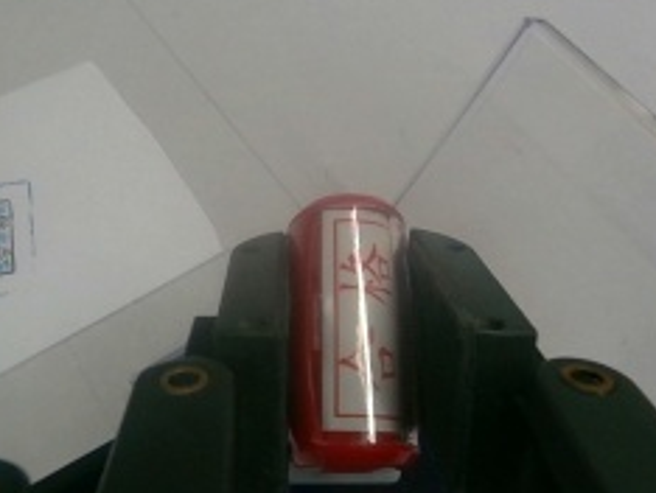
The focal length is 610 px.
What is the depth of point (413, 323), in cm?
9.4
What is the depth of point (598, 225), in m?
0.22
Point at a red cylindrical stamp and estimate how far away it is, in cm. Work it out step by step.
Location: (349, 228)
Opposite edges: (343, 197), (354, 471)
Size in pixels = √((354 - 343)² + (471 - 197)²) = 274 px
Real size ≈ 4.3 cm
Distance = focal length · real size / size in pixels = 610 · 4.3 / 274 = 9.6 cm
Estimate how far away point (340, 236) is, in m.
0.10
